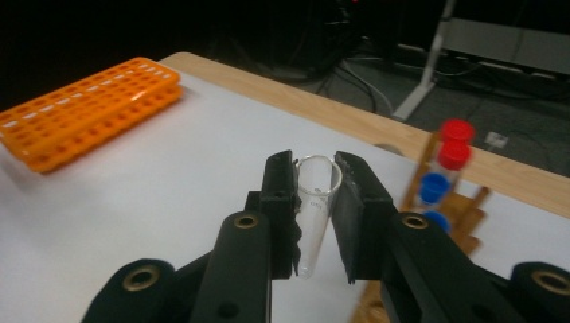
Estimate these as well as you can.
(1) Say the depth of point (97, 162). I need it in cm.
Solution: 39.8cm.
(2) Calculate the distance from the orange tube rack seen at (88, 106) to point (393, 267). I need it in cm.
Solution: 47.0cm.
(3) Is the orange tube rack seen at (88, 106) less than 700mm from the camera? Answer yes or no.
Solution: Yes.
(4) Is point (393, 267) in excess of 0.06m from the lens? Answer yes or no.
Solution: Yes.
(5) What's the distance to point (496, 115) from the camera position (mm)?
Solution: 1469mm.
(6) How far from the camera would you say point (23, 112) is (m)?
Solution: 0.407m.
